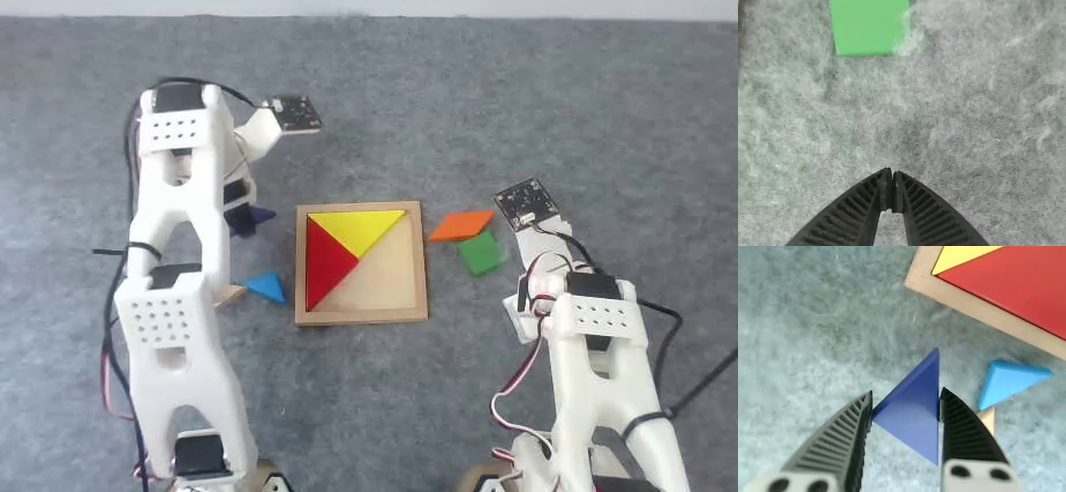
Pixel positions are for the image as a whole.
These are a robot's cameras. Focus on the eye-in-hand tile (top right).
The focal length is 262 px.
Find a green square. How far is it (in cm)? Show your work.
Location: (870, 25)
Edges: (832, 26), (907, 26)
Apparent size = 907 - 832 = 75 px
True size ≈ 3.3 cm
Depth = focal length × true size / apparent size = 262 × 3.3 / 75 = 11.5 cm
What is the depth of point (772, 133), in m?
0.132
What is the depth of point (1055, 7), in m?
0.135
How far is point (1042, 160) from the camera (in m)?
0.152
